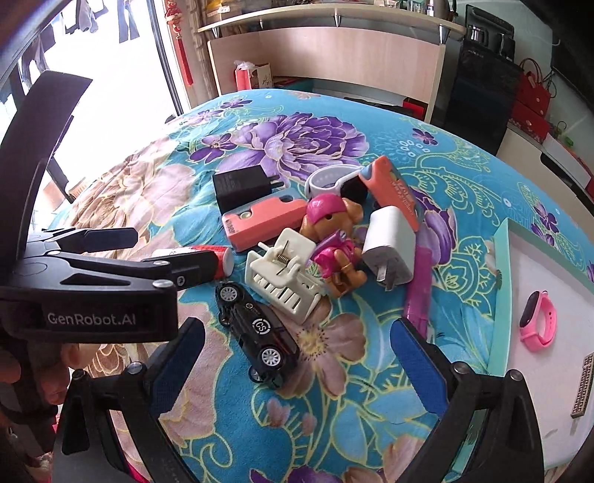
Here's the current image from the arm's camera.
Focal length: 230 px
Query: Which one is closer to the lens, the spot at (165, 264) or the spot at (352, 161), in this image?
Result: spot at (165, 264)
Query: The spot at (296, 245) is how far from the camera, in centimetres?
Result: 13.2
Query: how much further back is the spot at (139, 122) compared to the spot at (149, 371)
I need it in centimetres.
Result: 111.8
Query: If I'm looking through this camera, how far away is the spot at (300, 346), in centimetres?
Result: 14.1
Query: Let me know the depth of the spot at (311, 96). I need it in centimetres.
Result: 38.5
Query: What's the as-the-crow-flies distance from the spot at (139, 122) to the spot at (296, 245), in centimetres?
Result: 185.0
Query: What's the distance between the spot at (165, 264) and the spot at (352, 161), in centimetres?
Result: 23.3
